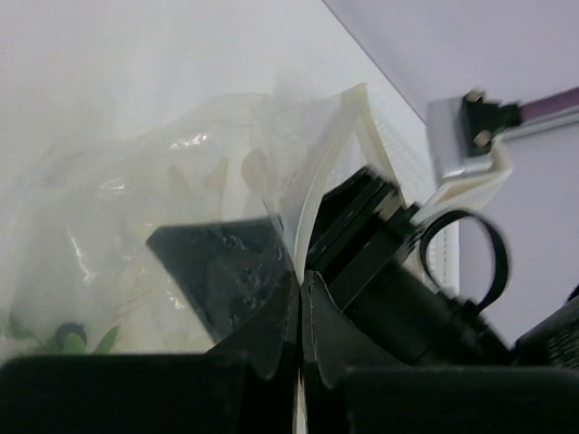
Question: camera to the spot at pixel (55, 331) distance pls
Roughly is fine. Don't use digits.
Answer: Two hundred ninety millimetres.

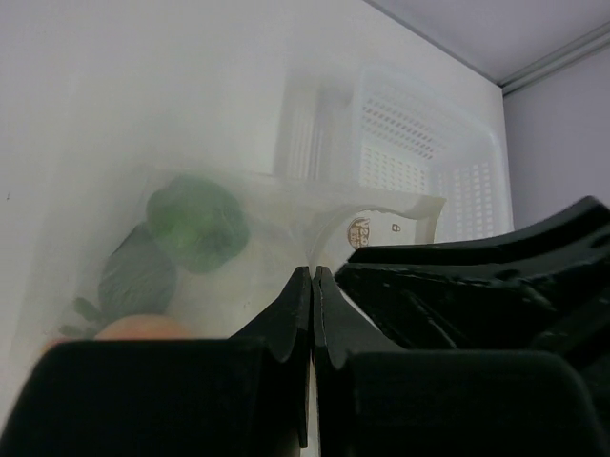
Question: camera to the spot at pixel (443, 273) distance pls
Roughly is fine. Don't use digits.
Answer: One hundred sixty-one millimetres.

